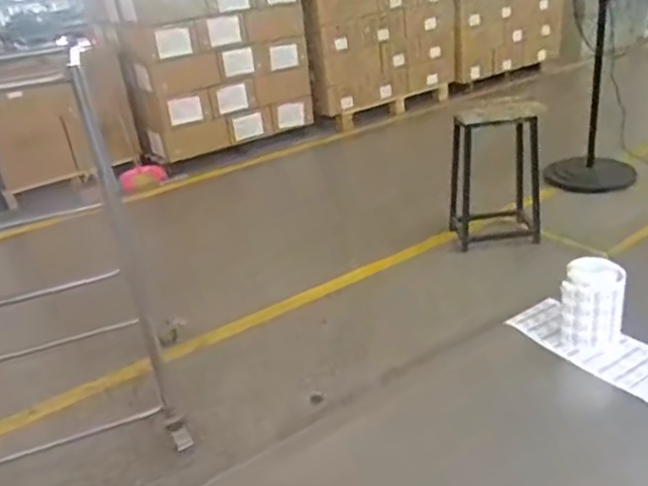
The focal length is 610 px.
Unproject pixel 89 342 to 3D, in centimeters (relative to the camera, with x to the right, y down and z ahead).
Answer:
(-80.5, 34.2, 211.5)

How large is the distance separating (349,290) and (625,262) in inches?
42.97

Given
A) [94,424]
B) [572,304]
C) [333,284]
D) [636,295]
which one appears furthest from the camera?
[333,284]

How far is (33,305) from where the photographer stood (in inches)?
79.69

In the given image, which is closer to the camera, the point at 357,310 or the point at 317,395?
the point at 317,395

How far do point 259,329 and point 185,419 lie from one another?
0.503m

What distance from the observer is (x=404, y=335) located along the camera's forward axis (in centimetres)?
229.5

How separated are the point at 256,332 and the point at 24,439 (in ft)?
2.594

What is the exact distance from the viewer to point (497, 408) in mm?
910

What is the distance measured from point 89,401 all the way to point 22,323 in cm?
33.3

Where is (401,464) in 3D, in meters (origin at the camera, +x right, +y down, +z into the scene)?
(0.123, 0.350, 0.960)

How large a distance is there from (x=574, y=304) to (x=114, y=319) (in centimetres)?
173.1

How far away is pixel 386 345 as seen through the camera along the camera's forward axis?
227.5cm

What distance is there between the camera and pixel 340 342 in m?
2.243

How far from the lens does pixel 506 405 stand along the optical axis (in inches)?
35.61

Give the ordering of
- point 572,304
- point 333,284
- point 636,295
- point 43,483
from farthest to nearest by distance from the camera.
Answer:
point 333,284
point 43,483
point 636,295
point 572,304

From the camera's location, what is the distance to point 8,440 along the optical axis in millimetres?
1865

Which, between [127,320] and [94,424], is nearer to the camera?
[94,424]

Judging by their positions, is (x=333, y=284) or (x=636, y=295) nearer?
(x=636, y=295)

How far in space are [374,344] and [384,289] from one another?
21.3cm

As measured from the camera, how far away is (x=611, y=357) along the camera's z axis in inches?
31.22

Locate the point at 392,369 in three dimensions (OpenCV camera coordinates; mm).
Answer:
(254, 468, 2249)

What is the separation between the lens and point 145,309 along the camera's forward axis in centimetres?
219.7
